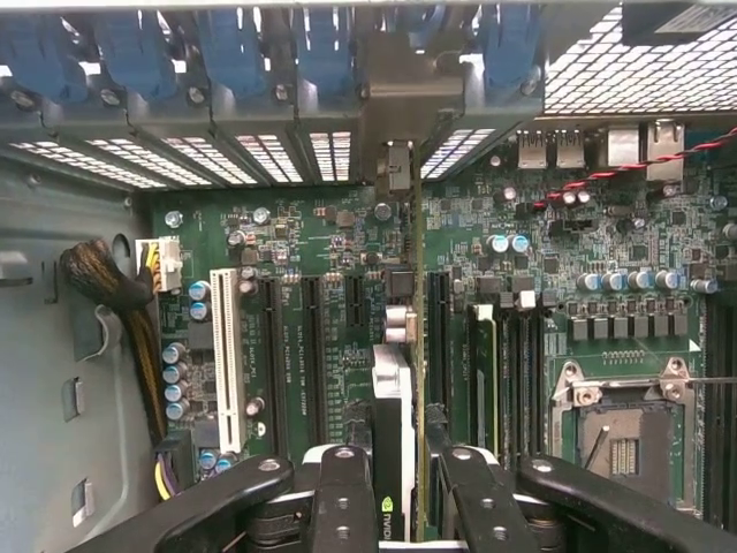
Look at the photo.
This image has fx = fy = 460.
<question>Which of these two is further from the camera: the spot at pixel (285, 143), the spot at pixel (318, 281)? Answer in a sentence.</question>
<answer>The spot at pixel (318, 281) is more distant.</answer>
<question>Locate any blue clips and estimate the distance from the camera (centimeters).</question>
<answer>(230, 51), 9 cm</answer>
